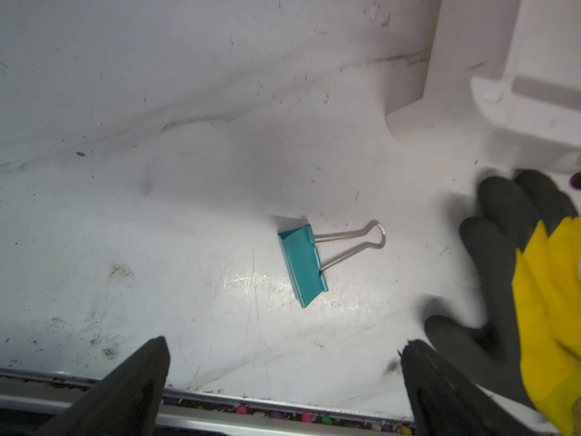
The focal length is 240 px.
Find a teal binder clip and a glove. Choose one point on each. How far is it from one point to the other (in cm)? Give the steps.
Teal binder clip: pixel (298, 241), depth ≈ 17.4 cm
Glove: pixel (525, 356), depth ≈ 18.2 cm
Difference in the image plane ≈ 18.8 cm
Depth difference = 18.2 - 17.4 = 0.8 cm
Straight-line distance = √(difference in the image plane² + depth difference²) = √(18.8² + 0.8²) = 18.8 cm
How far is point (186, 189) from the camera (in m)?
0.176
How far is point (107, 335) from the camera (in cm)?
18.6
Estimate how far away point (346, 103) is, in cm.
17.6
